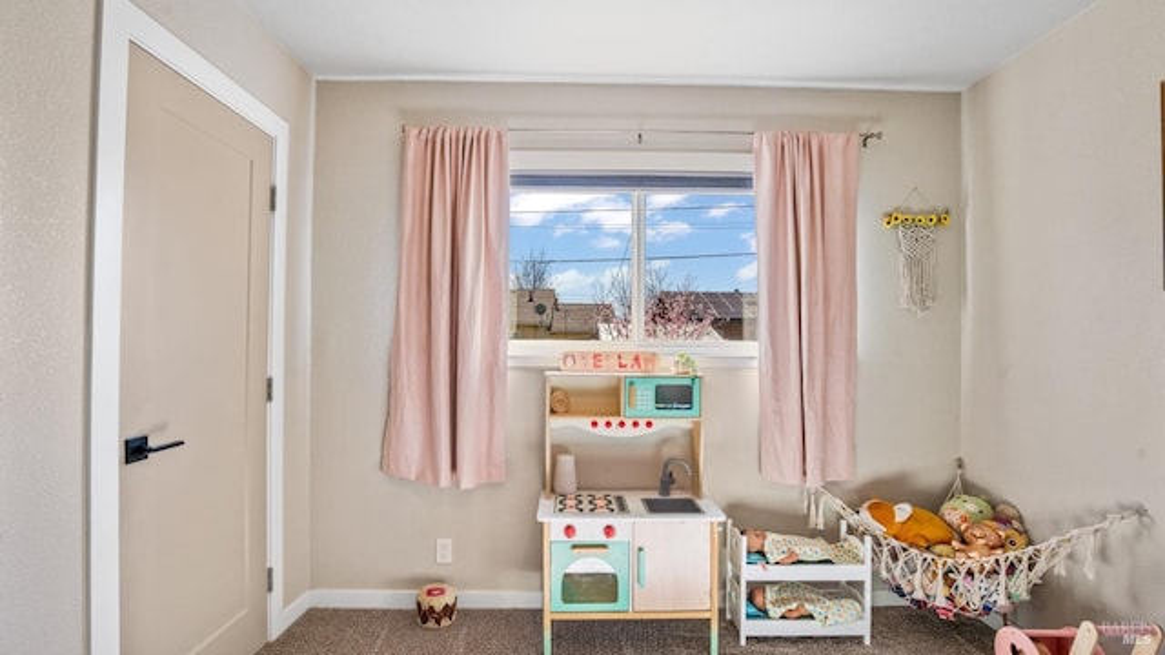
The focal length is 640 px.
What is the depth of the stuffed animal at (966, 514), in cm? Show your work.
Edge pixels: (943, 519), (990, 501)
Real size ≈ 21.2 cm
Size in pixels = √((990 − 943)² + (519 − 501)²) = 50 px
Distance = focal length × real size ÷ size in pixels = 640 × 21.2 ÷ 50 = 271.4 cm
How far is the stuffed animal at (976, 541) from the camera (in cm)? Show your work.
Edge pixels: (953, 543), (1003, 543)
Real size ≈ 19.7 cm
Size in pixels = 1003 − 953 = 50 px
Distance = focal length × real size ÷ size in pixels = 640 × 19.7 ÷ 50 = 252.2 cm
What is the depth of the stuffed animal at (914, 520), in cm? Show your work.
Edge pixels: (861, 506), (953, 540)
Real size ≈ 41.2 cm
Size in pixels = √((953 − 861)² + (540 − 506)²) = 98 px
Distance = focal length × real size ÷ size in pixels = 640 × 41.2 ÷ 98 = 269.1 cm
